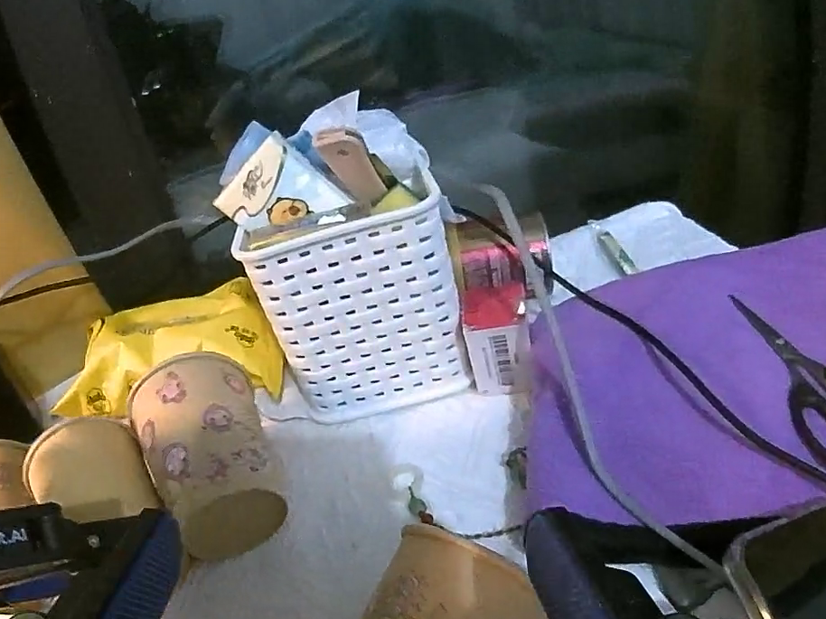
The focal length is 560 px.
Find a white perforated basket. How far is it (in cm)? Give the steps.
Pixel: (362, 309)
Endpoints: (276, 334), (454, 277)
Size in pixels = sqrt((454 - 276)^2 + (334 - 277)^2) = 187 px
Actual size: about 9.2 cm
Distance from the camera = focal length * actual size / size in pixels = 560 * 9.2 / 187 = 27.6 cm
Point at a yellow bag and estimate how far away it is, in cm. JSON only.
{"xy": [222, 322], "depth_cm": 31.5}
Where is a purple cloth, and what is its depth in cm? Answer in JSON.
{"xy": [674, 456], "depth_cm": 20.3}
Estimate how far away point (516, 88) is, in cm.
48.5
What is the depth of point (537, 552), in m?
0.108
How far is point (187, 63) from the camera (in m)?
0.358
